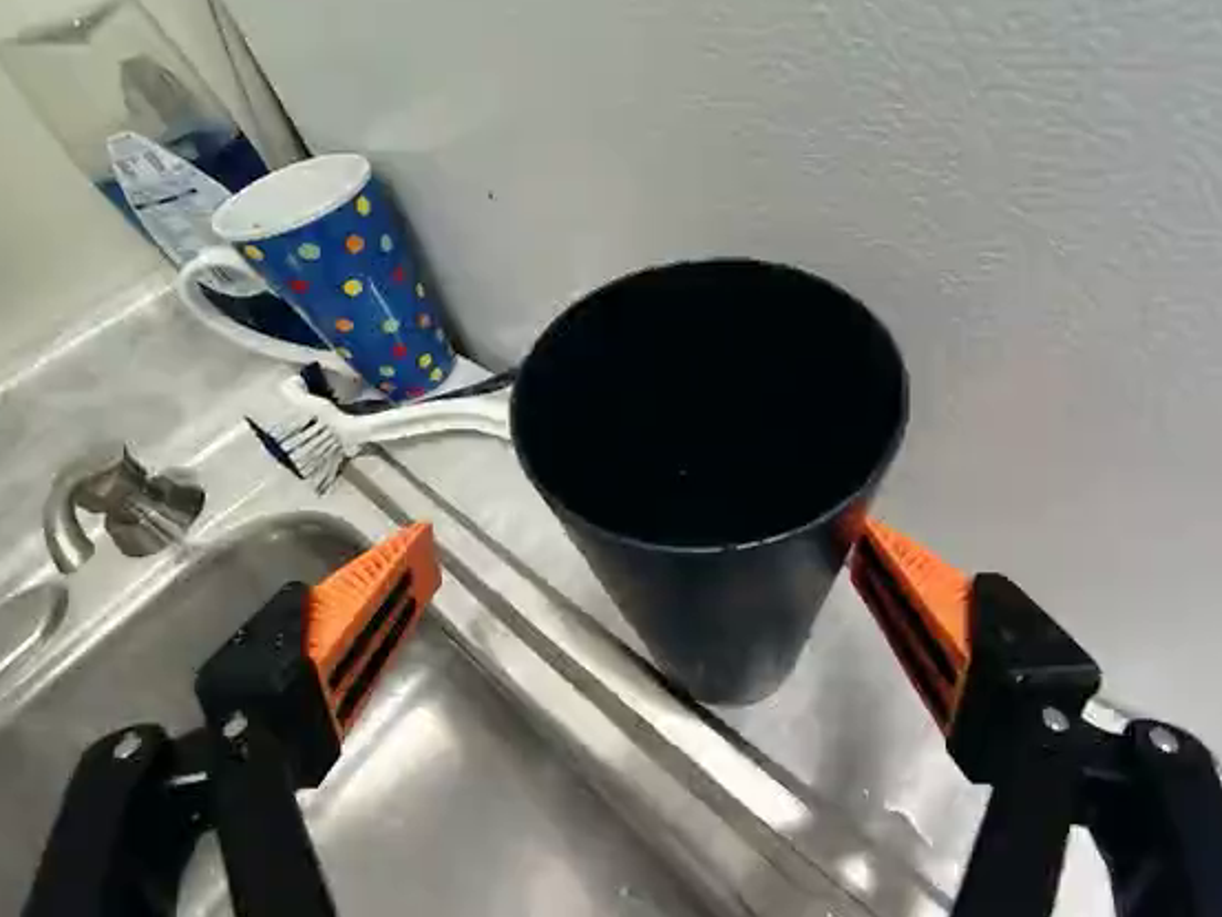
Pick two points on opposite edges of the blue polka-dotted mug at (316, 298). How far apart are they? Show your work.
Physical size ≈ 12.5 cm
Opposite edges: (233, 340), (409, 252)
Size in pixels = √((409 - 233)² + (340 - 252)²) = 197 px
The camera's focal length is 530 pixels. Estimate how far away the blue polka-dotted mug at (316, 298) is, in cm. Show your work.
Depth = focal length · physical size / size in pixels = 530 · 12.5 / 197 = 33.6 cm
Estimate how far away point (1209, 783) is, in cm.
9.0
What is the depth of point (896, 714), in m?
0.213
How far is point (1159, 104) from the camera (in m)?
0.090
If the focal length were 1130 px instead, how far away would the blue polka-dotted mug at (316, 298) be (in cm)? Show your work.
Depth = focal length · physical size / size in pixels = 1130 · 12.5 / 197 = 71.7 cm
